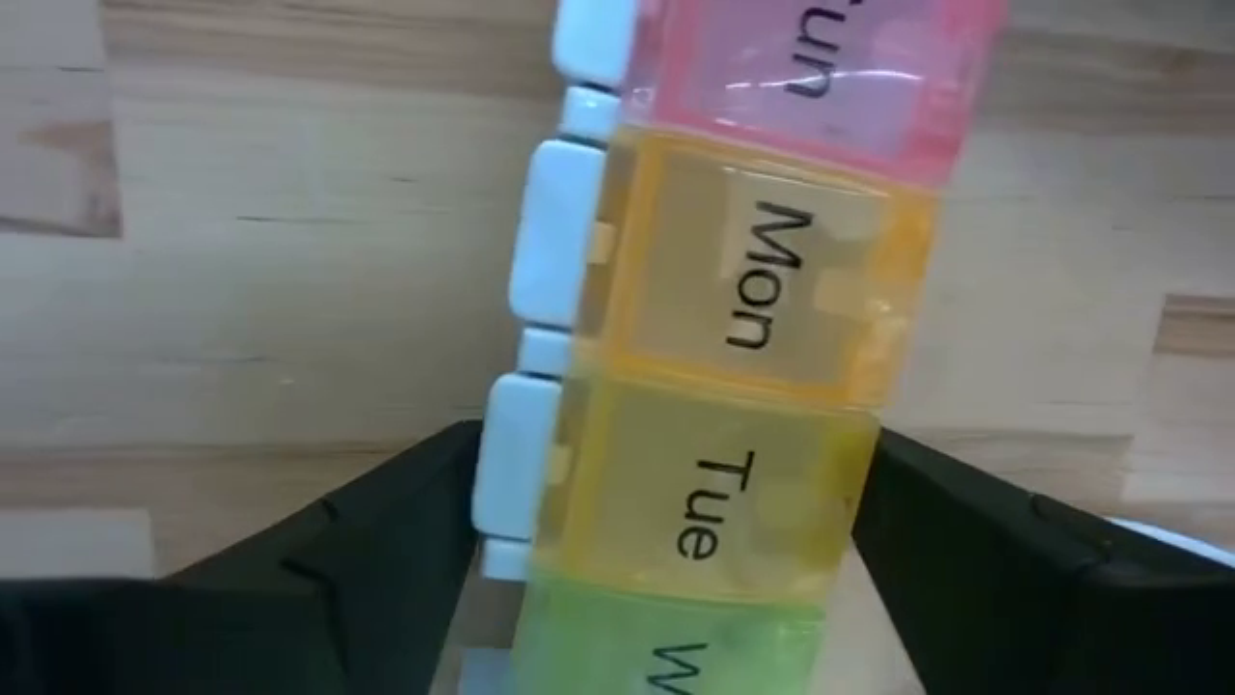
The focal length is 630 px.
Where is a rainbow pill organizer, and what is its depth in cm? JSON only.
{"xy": [726, 224], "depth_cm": 8.3}
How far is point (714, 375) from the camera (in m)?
0.088
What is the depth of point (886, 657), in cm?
14.6
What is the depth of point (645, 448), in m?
0.089
